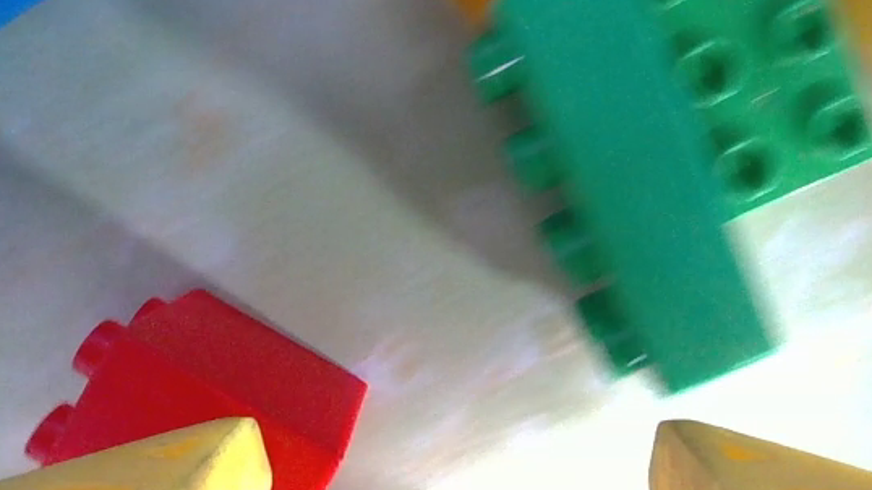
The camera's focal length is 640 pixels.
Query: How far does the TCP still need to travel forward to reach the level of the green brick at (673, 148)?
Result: The forward distance from the fingertips along the tool axis to the green brick at (673, 148) is 0.015 metres.
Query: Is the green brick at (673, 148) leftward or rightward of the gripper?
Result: In this image, the green brick at (673, 148) sits on the gripper's right.
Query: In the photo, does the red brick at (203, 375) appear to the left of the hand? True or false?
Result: True
